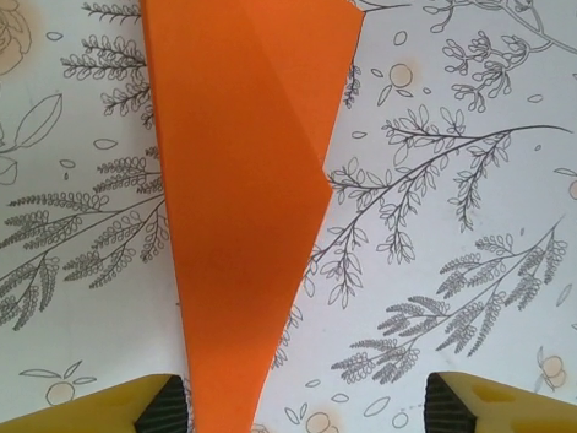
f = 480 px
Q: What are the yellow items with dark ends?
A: The gripper's fingers
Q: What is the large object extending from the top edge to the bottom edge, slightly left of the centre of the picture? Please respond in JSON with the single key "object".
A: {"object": "folded orange paper"}
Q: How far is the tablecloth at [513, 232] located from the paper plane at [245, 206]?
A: 0.108 m
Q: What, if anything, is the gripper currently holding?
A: The gripper is not holding anything.
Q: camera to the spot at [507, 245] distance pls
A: 0.187 m
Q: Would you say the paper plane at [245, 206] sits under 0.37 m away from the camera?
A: yes
